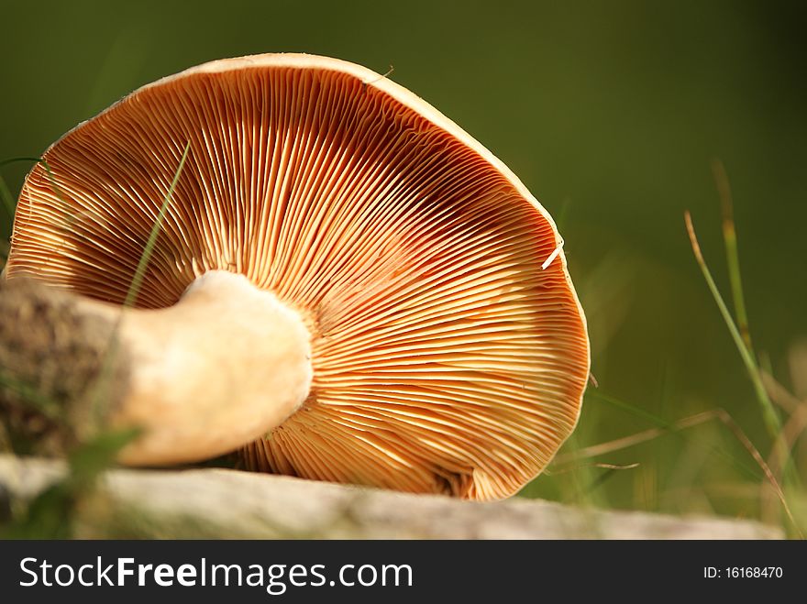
Whats the length of the mushroom cap
88 mm.

